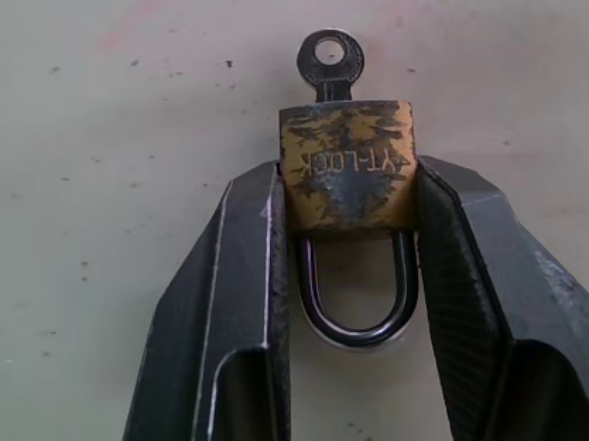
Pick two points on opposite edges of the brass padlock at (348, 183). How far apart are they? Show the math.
Physical size ≈ 5.7 cm
Edge pixels: (342, 32), (356, 347)
Apparent size = √((356 − 342)² + (347 − 32)²) = 315 px
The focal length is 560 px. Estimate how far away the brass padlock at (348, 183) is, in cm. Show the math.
Depth = focal length × physical size ÷ apparent size = 560 × 5.7 ÷ 315 = 10.1 cm
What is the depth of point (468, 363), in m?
0.069
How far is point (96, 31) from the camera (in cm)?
12.3
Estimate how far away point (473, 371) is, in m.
0.067
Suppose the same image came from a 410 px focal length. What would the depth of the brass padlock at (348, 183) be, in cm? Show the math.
Depth = focal length × physical size ÷ apparent size = 410 × 5.7 ÷ 315 = 7.4 cm
